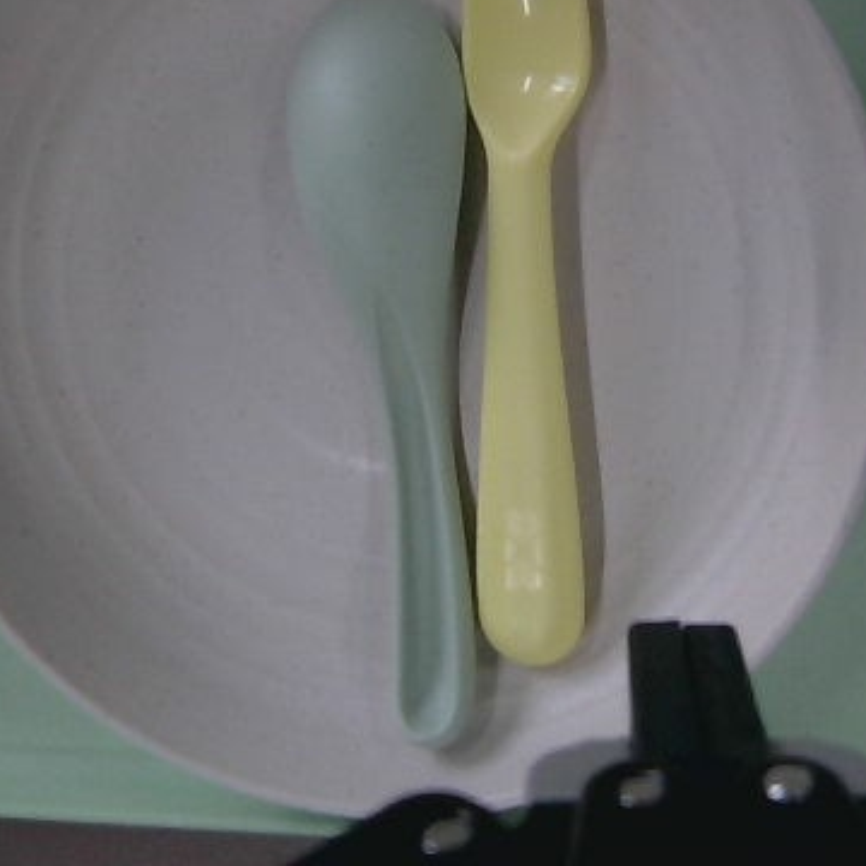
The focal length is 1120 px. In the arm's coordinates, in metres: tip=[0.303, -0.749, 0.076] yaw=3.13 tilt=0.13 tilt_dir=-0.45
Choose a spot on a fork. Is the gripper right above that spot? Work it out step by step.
Fork: at (528, 58)
Going straight down, the gripper lands at: (700, 569)
Gap right in the picture ≈ -0.031 m
Gap up in the picture ≈ 0.100 m
Picture right, in the arm's axes = (cos(yaw), sin(yaw)) = (cos(3.13), sin(3.13)) = (-1.000, 0.012)
Picture up, in the arm's axes = (-sin(yaw), cos(yaw)) = (-0.012, -1.000)
Move = gap right · picture right + gap up · picture up = -0.031 · (-1.000, 0.012) + 0.100 · (-0.012, -1.000) = (0.030, -0.100) m
Goal = tip + move = (0.303, -0.749) + (0.030, -0.100) = (0.333, -0.849) m
Distance to move = √(0.030² + (-0.100)²) = 0.104 m
Lined up (within 0.02 m)? 0.104 ≥ 0.02, so no
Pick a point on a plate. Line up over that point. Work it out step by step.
Plate: at (126, 386)
Going straight down, the gripper lands at: (700, 569)
Gap right in the picture ≈ -0.122 m
Gap up in the picture ≈ 0.037 m
Picture right, in the arm's axes = (cos(yaw), sin(yaw)) = (cos(3.13), sin(3.13)) = (-1.000, 0.012)
Picture up, in the arm's axes = (-sin(yaw), cos(yaw)) = (-0.012, -1.000)
Move = gap right · picture right + gap up · picture up = -0.122 · (-1.000, 0.012) + 0.037 · (-0.012, -1.000) = (0.122, -0.038) m
Goal = tip + move = (0.303, -0.749) + (0.122, -0.038) = (0.425, -0.787) m
Distance to move = √(0.122² + (-0.038)²) = 0.128 m
Lined up already (within 0.02 m)? 0.128 ≥ 0.02, so no
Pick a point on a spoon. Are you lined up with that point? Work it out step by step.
Spoon: at (378, 102)
Going straight down, the gripper lands at: (700, 569)
Gap right in the picture ≈ -0.058 m
Gap up in the picture ≈ 0.092 m
Picture right, in the arm's axes = (cos(yaw), sin(yaw)) = (cos(3.13), sin(3.13)) = (-1.000, 0.012)
Picture up, in the arm's axes = (-sin(yaw), cos(yaw)) = (-0.012, -1.000)
Move = gap right · picture right + gap up · picture up = -0.058 · (-1.000, 0.012) + 0.092 · (-0.012, -1.000) = (0.057, -0.093) m
Goal = tip + move = (0.303, -0.749) + (0.057, -0.093) = (0.360, -0.842) m
Distance to move = √(0.057² + (-0.093)²) = 0.109 m
Lined up (within 0.02 m)? 0.109 ≥ 0.02, so no
